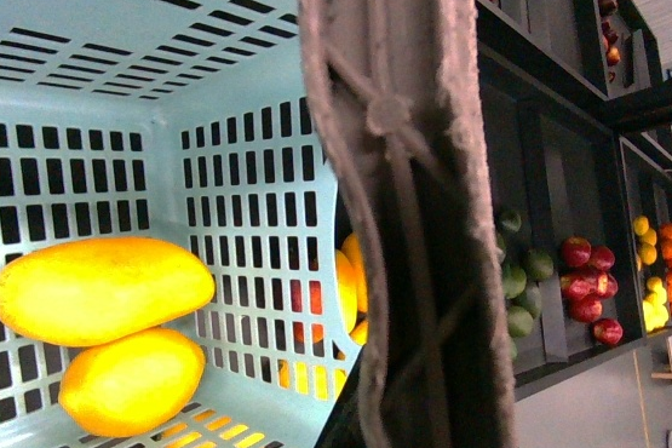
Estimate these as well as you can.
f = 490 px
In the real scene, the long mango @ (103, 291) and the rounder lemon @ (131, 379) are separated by 0.06 metres, point to point.
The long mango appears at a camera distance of 0.26 metres.
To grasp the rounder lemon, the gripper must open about 0.06 metres.
